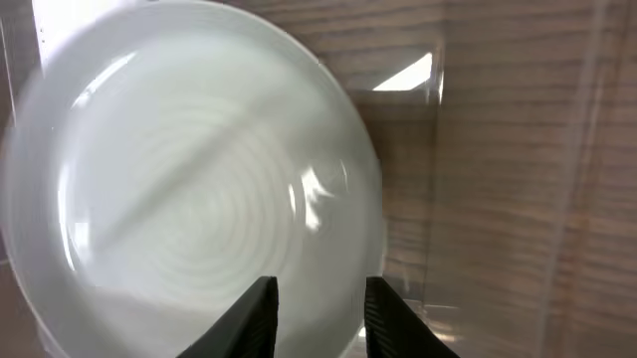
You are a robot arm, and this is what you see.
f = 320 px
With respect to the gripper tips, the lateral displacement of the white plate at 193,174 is 6 cm left.
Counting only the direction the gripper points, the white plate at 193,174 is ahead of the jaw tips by 8 cm.
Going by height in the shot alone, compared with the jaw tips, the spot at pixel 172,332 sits lower.
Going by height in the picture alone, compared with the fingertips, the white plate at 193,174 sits higher.
